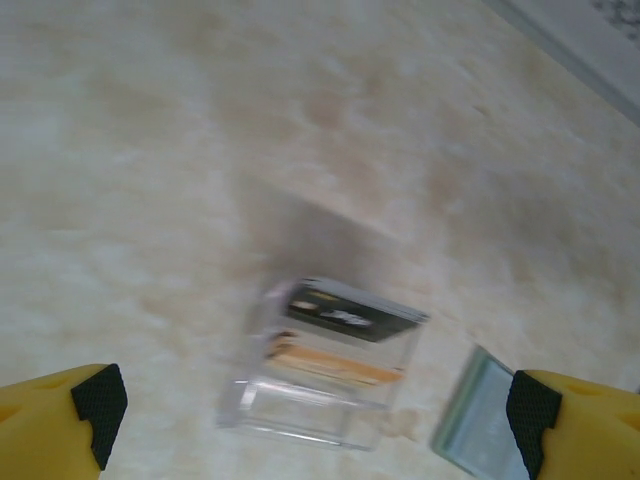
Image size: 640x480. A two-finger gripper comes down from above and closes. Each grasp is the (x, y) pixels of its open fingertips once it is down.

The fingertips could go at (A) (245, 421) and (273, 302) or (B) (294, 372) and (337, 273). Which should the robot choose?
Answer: B

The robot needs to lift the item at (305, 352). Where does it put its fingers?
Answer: [[324, 384], [355, 276]]

